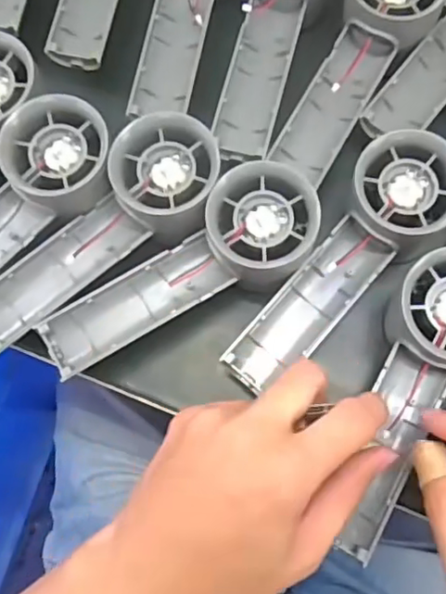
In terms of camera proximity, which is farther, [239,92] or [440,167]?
[239,92]

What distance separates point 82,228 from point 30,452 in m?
0.395

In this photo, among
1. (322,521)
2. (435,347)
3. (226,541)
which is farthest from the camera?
(435,347)

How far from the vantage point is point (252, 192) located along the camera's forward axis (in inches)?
12.04

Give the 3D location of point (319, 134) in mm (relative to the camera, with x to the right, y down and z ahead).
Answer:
(56, -95, 338)

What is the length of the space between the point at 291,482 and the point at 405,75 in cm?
25.2

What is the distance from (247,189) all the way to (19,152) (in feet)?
0.404

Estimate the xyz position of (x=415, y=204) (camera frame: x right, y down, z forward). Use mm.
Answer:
(101, -48, 299)

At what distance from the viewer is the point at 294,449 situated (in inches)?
8.69

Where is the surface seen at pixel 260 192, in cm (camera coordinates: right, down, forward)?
(2.0, -5.5, 30.5)

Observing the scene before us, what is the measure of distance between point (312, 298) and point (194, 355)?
0.279 feet

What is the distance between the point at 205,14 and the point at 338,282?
181 millimetres

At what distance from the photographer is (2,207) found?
1.109 feet

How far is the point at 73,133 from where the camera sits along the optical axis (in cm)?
31.9

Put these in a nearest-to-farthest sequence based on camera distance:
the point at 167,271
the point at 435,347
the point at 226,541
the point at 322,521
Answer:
1. the point at 226,541
2. the point at 322,521
3. the point at 435,347
4. the point at 167,271

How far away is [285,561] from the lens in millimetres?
229

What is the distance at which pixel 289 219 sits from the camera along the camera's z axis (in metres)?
0.301

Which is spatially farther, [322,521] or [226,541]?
[322,521]

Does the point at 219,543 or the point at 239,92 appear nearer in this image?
the point at 219,543

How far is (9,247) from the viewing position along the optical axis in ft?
1.093

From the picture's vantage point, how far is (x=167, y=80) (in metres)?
0.353

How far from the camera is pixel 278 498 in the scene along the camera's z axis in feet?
0.705

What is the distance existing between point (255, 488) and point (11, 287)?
18.5 cm
